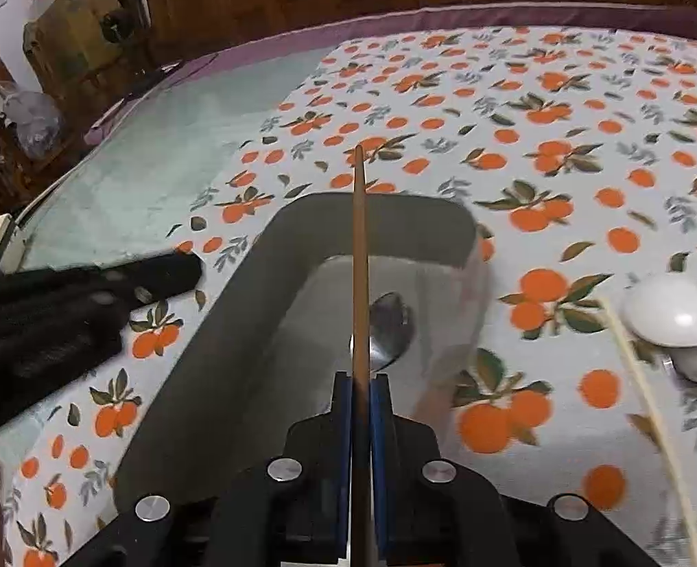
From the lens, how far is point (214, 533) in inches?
2.41

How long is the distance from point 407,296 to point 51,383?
19.5 cm

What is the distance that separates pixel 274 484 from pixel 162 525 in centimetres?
2.4

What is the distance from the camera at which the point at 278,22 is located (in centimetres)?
129.1

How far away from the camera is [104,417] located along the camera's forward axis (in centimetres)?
26.2

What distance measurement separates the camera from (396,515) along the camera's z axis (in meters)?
0.070

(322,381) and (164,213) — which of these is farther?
(164,213)

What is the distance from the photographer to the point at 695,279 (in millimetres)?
184

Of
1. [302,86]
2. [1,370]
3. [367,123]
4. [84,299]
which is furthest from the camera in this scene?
[302,86]

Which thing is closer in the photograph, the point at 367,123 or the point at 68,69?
the point at 367,123

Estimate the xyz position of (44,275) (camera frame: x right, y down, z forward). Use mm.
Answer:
(-133, -3, 149)

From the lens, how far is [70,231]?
514 millimetres

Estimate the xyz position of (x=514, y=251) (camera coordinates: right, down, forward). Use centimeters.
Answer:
(10.1, -1.9, 24.3)

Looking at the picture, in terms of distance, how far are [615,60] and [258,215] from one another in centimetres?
42.8

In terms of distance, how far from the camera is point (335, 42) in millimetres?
1007

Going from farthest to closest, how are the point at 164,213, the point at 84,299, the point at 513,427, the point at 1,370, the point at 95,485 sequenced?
the point at 164,213, the point at 95,485, the point at 513,427, the point at 84,299, the point at 1,370

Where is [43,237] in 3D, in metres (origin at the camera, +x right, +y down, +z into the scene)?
(-0.494, -0.073, 0.552)

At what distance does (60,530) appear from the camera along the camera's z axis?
0.678ft

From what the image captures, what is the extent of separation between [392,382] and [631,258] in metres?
0.159

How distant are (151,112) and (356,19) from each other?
0.717m

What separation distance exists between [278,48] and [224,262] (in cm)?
108.6

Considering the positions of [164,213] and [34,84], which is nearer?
[164,213]

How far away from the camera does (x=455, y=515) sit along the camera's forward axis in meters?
0.066
